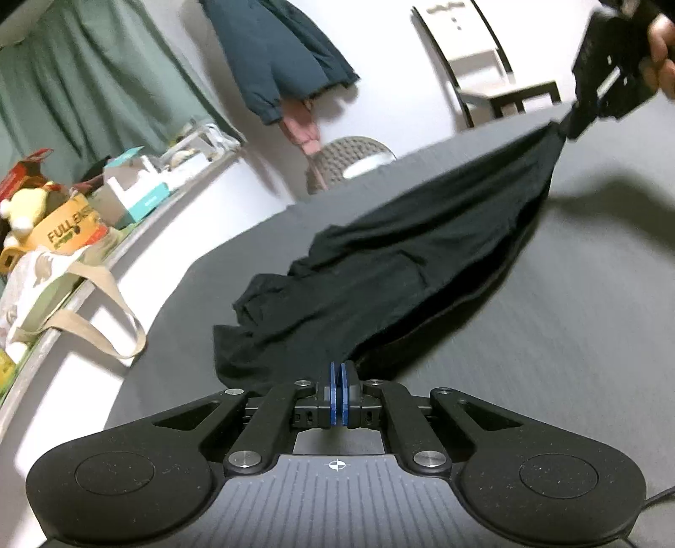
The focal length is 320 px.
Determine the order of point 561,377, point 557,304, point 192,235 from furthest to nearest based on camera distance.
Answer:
point 192,235, point 557,304, point 561,377

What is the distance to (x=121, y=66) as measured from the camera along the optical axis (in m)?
0.79

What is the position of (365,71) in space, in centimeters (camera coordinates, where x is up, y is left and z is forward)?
(107.4, -12.8, 125.6)

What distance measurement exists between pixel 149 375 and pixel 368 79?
4.979 ft

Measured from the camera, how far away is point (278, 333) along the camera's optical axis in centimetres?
29.0

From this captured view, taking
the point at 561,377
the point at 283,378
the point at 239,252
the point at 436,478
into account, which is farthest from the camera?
the point at 239,252

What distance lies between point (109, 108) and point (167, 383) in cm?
129.1

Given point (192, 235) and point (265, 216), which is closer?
point (192, 235)

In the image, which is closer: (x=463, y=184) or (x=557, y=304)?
(x=557, y=304)

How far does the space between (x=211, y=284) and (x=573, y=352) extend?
1.661ft

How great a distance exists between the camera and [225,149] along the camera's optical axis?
103.3 cm

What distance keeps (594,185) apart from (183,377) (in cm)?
52.5

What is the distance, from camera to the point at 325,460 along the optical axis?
62 millimetres

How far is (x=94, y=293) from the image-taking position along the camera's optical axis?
0.45 m

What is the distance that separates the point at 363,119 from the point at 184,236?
43.60 inches

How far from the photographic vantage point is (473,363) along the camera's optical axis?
199 millimetres

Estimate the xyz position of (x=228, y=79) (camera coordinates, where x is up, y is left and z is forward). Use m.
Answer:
(0.995, 0.512, 1.169)

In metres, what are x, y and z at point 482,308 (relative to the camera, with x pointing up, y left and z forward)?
(-0.010, -0.110, 0.229)

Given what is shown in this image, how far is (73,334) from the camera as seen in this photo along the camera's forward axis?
39.3 cm

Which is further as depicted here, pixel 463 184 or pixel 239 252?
pixel 239 252

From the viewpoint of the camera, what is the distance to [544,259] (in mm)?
229

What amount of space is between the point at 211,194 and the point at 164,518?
1.01 m

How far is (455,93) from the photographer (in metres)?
1.21
